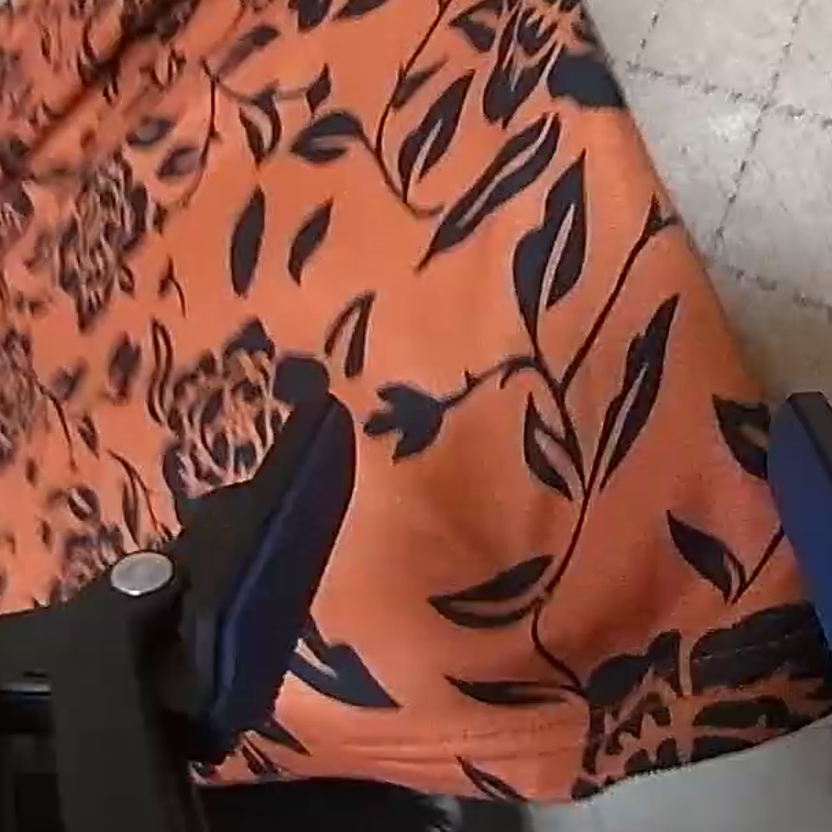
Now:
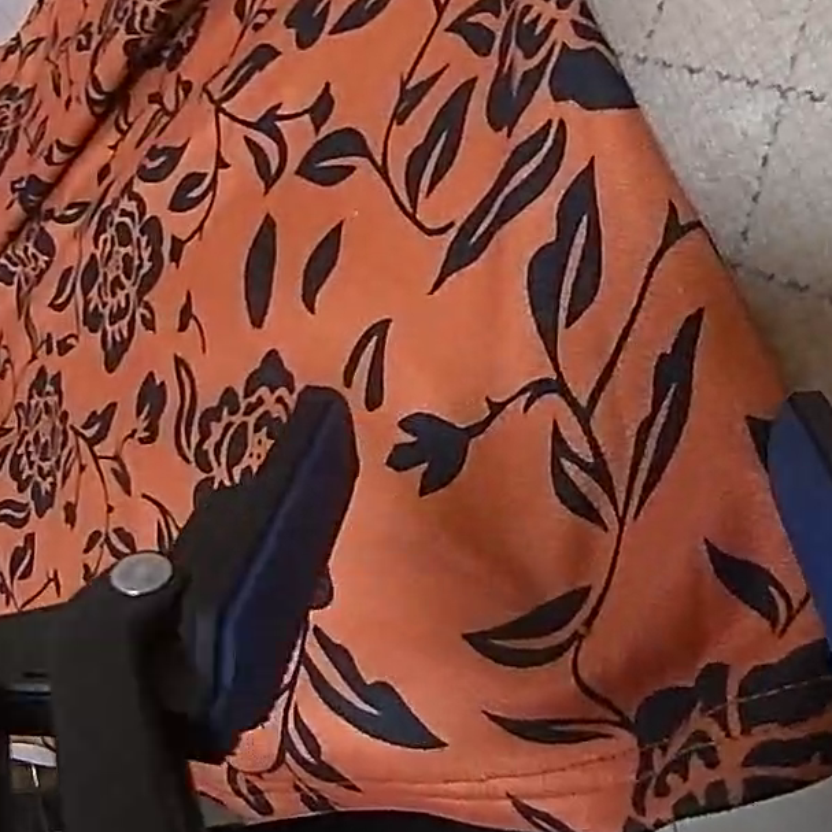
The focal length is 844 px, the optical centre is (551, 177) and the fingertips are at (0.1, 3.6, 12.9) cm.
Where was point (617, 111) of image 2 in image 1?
[609, 112]
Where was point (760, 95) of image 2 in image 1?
[742, 106]
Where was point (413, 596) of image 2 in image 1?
[378, 558]
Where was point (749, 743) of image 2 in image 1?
[699, 704]
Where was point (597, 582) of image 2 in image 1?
[560, 549]
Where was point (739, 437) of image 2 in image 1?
[705, 416]
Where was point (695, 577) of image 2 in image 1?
[655, 547]
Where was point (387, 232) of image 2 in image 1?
[376, 211]
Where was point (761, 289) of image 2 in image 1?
[732, 284]
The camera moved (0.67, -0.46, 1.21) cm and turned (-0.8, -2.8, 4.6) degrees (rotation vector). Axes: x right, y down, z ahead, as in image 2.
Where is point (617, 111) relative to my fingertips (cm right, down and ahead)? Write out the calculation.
In image 1: (609, 112)
Lens distortion: small
Without the rotation = (609, 112) rotated by (0.8, 2.8, -4.6) degrees = (645, 94)
Disparity in x = 645 − 617 = 28 px
Pixels from centre = 645 − 551 = 94 px
Depth = (focal length × move right − pixels from centre × move ahead) / disparity = (844 × 0.67 − 94 × 1.21) / 28 = (565.48 − 113.74) / 28 = 451.74 / 28 = 16.1 cm
Right of the camera = (x − centre x) × depth / focal length = (617 − 551) × 16.1 / 844 = 1.3 cm
Down from the camera = (y − centre y) × depth / focal length = (111 − 177) × 16.1 / 844 = -1.3 cm
From the fingertips = (right, down, depth) − fingertips = (1.3, -1.3, 16.1) − (0.1, 3.6, 12.9) = (1.2, -4.9, 3.2) cm
Between the fingers? no
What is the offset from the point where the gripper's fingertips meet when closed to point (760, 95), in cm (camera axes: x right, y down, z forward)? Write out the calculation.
In image 1: (742, 106)
Lens distortion: small
Without the rotation = (742, 106) rotated by (0.8, 2.8, -4.6) degrees = (779, 76)
Disparity in x = 779 − 760 = 19 px
Pixels from centre = 779 − 551 = 228 px
Depth = (focal length × move right − pixels from centre × move ahead) / disparity = (844 × 0.67 − 228 × 1.21) / 19 = (565.48 − 275.88) / 19 = 289.6 / 19 = 15.2 cm
Right of the camera = (x − centre x) × depth / focal length = (760 − 551) × 15.2 / 844 = 3.8 cm
Down from the camera = (y − centre y) × depth / focal length = (95 − 177) × 15.2 / 844 = -1.5 cm
From the fingertips = (right, down, depth) − fingertips = (3.8, -1.5, 15.2) − (0.1, 3.6, 12.9) = (3.7, -5.1, 2.3) cm
Between the fingers? no
